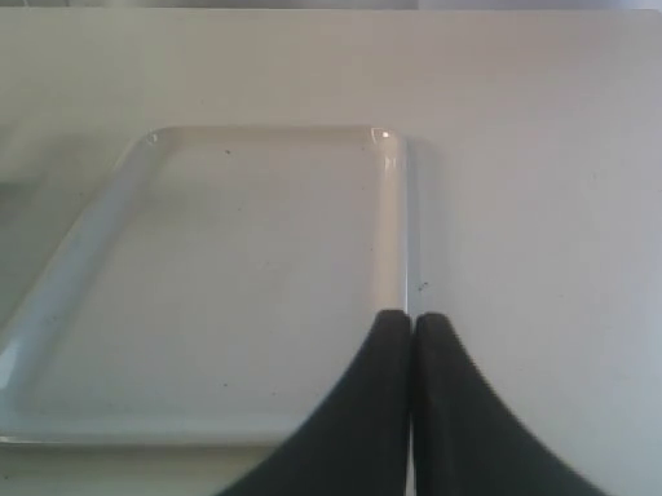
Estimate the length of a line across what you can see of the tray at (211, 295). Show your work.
Physical span ≈ 20.4 cm
Edge pixels: (35, 285), (405, 285)
Span in pixels = 405 − 35 = 370 px
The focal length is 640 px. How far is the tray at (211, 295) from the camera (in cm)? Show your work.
Depth = focal length × physical span ÷ span in pixels = 640 × 20.4 ÷ 370 = 35.3 cm
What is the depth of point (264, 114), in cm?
51.6
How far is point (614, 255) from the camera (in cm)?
38.0
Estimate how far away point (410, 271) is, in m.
0.37
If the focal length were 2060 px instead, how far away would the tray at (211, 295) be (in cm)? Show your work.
Depth = focal length × physical span ÷ span in pixels = 2060 × 20.4 ÷ 370 = 113.6 cm
